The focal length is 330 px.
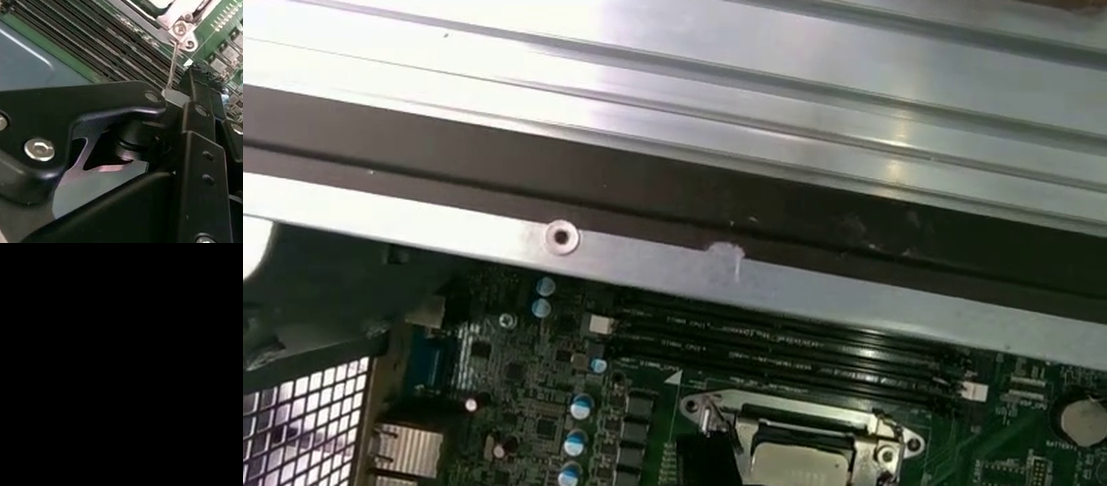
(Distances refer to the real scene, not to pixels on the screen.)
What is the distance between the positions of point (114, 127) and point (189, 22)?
114mm

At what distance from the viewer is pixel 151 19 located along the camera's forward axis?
0.644 feet

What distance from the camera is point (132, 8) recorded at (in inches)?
7.73

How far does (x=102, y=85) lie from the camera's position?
10.7cm

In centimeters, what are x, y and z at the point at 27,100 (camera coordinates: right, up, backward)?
(-2.3, 0.5, -8.8)

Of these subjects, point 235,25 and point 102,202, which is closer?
point 102,202

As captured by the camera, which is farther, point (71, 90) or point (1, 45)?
point (1, 45)

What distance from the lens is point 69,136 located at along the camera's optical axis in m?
0.083

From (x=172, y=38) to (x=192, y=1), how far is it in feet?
0.087

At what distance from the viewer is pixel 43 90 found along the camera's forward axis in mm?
94

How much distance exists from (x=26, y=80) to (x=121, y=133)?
0.128 metres

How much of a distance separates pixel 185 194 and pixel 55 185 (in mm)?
29

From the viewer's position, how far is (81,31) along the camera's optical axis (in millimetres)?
211

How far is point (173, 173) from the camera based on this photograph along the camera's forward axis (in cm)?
8.8

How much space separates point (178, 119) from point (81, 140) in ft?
0.121

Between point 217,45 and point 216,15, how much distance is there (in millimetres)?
19

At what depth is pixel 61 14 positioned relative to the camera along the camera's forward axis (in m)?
0.207

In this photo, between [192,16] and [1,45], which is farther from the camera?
[1,45]

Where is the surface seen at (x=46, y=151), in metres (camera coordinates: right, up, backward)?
(-0.016, -0.006, -0.076)

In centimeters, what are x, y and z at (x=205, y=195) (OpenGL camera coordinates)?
(1.9, -1.7, -7.5)

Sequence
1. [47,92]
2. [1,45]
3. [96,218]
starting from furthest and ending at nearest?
1. [1,45]
2. [47,92]
3. [96,218]

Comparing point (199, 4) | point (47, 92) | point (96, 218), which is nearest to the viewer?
point (96, 218)

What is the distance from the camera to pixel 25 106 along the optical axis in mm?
86
